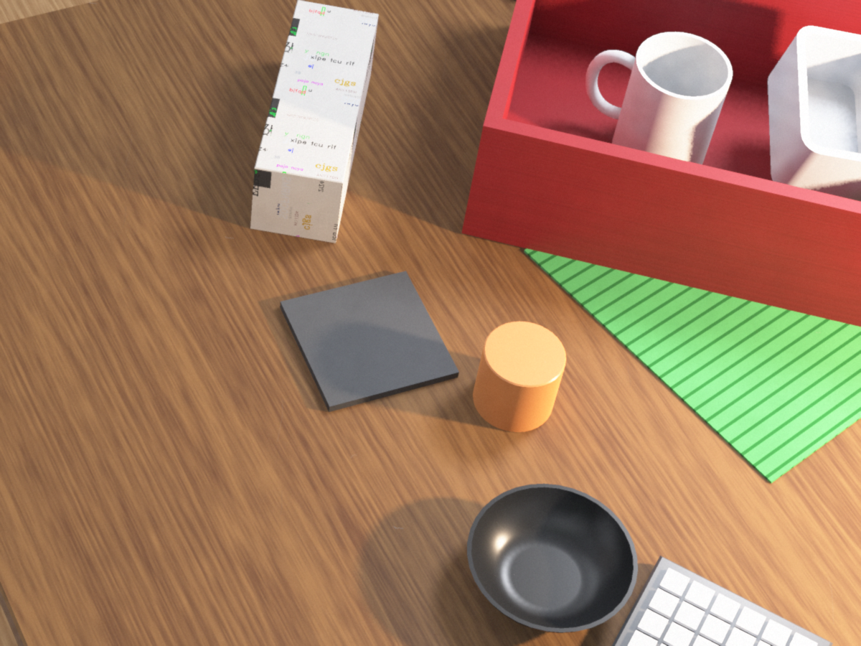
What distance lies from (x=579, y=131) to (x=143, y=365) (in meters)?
0.44

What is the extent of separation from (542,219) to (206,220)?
0.26 meters

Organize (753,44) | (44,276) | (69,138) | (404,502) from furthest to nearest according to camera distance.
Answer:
(753,44) > (69,138) > (44,276) > (404,502)

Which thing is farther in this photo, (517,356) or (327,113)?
(327,113)

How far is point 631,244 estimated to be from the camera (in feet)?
4.63

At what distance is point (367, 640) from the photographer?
47.33 inches

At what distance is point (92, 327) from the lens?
1.34 m

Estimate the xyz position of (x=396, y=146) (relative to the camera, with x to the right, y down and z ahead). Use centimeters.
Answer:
(-2.8, -14.5, 149.5)

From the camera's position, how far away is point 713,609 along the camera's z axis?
1.23 m

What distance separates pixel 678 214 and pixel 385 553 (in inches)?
13.81

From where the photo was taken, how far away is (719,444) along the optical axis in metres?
1.34

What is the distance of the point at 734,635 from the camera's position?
121.9 centimetres

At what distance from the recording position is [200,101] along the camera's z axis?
150.0 cm

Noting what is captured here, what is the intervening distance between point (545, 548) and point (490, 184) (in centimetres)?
29.6

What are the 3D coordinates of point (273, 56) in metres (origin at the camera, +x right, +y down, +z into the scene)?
(-0.134, -0.227, 1.545)

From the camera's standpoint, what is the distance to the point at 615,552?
49.13 inches

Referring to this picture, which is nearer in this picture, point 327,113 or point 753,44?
point 327,113
